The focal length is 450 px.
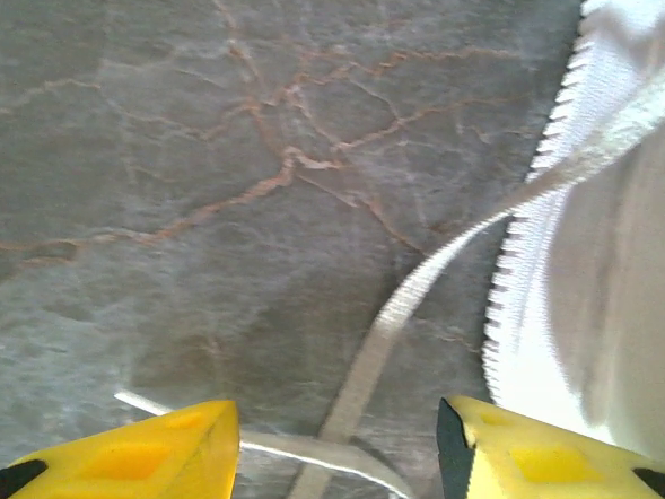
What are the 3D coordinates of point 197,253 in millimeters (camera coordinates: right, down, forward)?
(-33, 1, 107)

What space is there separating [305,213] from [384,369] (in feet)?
0.156

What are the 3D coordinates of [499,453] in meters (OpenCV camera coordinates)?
(0.025, 0.031, 0.067)

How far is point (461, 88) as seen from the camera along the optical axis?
0.118 m

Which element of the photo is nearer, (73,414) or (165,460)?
(165,460)

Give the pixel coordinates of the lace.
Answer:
(425, 279)

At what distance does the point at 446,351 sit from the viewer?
124mm

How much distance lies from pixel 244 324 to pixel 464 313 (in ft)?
0.199

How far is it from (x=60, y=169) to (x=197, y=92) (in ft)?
0.116

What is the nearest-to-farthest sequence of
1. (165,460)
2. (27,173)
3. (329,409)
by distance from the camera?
(165,460)
(27,173)
(329,409)

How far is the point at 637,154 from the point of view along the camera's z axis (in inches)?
4.77

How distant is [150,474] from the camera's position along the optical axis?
0.067m

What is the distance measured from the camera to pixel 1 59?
9.4cm

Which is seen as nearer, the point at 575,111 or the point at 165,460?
the point at 165,460

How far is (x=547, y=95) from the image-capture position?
0.124m

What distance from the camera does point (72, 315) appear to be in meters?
0.102

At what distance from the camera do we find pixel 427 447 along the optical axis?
126mm

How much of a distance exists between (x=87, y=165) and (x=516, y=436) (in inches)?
4.05
